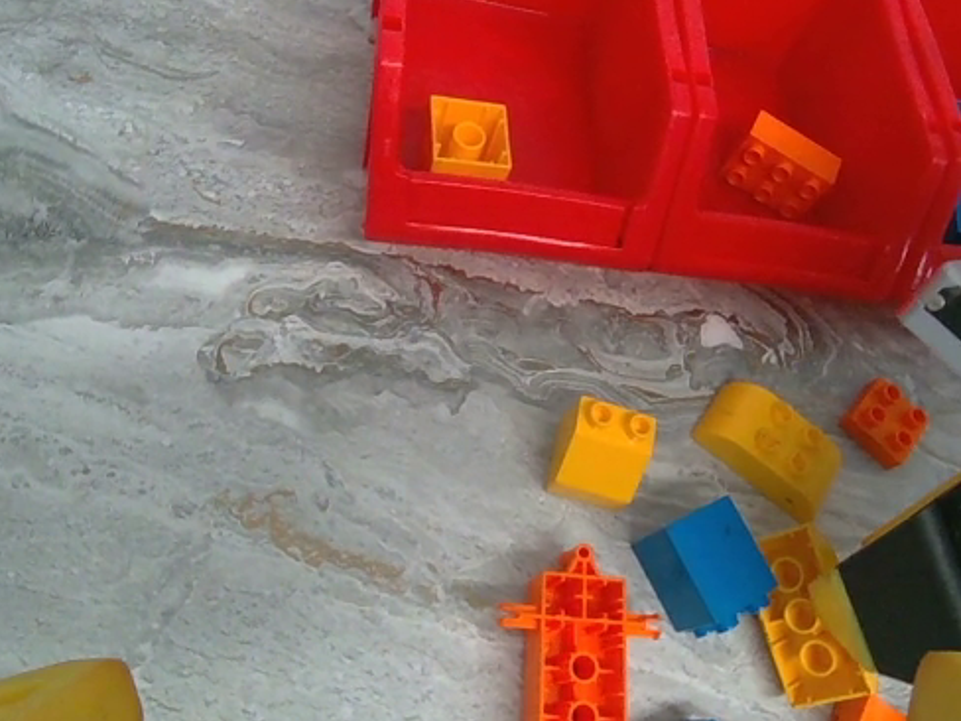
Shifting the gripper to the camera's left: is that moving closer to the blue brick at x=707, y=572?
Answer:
no
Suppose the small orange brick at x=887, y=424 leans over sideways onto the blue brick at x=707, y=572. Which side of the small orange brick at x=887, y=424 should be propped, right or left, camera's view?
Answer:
left
